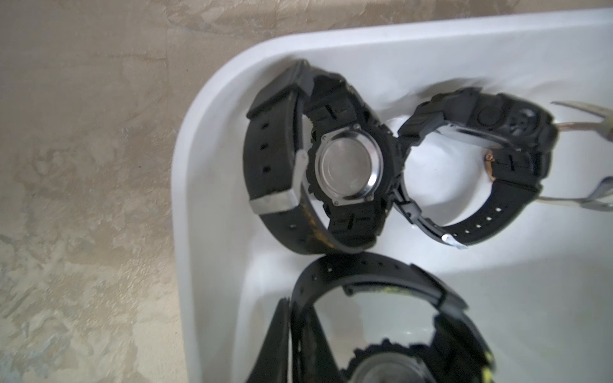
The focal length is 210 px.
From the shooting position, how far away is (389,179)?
0.341 ft

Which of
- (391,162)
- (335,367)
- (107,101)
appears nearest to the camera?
(335,367)

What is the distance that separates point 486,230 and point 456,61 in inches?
3.52

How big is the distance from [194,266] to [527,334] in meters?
0.21

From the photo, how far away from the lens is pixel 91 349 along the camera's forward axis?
140 mm

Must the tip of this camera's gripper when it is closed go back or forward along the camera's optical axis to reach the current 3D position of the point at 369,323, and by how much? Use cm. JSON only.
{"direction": "forward", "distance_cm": 4.3}

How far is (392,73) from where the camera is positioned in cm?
9.2

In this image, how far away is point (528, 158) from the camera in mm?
107

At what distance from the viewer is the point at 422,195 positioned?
14.0cm

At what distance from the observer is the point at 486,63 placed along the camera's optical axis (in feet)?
0.29

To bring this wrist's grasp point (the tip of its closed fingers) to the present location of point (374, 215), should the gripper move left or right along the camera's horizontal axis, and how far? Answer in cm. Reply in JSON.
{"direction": "right", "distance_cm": 3.8}

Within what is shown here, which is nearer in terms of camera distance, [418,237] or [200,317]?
[200,317]

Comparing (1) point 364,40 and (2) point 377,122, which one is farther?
(2) point 377,122

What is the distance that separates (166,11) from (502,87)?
201 millimetres

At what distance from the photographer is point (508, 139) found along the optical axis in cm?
9.7

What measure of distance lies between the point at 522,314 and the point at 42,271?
317mm

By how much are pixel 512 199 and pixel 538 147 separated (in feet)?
0.10

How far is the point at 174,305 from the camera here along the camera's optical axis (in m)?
0.14

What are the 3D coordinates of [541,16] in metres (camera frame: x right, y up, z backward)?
(0.087, 0.056, -0.076)

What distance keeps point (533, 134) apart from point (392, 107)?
6.0 centimetres

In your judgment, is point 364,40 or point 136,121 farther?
point 136,121

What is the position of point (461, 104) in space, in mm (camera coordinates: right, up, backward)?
(76, 35, -98)

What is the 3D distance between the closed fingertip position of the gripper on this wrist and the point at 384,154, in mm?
79

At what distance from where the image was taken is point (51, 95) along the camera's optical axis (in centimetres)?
13.8

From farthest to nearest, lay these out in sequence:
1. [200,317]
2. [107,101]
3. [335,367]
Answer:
[107,101] > [200,317] > [335,367]

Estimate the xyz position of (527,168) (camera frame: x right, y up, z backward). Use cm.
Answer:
(11.9, 0.8, -11.0)

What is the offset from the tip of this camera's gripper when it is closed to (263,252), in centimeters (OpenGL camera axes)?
(-2.1, 1.0, -4.3)
